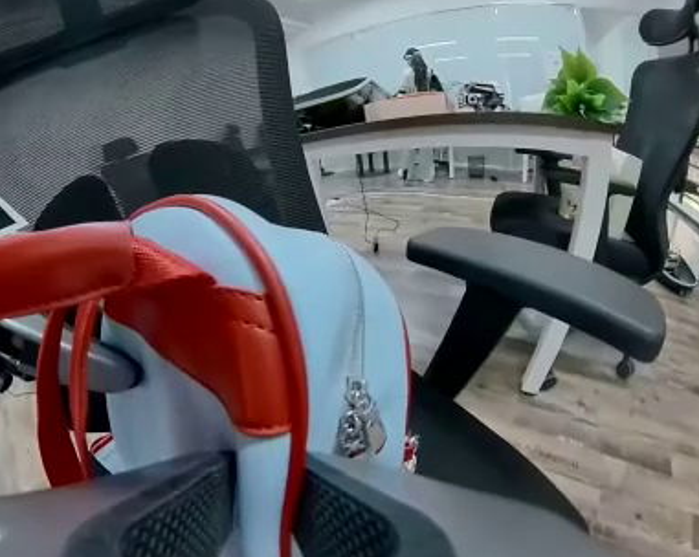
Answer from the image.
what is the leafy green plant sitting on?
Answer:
on the dark-topped desk with white legs
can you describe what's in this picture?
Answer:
a close-up wrist camera view of a light blue and red bag on a black office chair, with desks, a green plant and a person in the background of an office with a wood-look floor.
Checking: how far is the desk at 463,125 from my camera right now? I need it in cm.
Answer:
58.4cm
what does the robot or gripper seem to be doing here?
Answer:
it seems to be reaching for or handling a bag on an office chair.
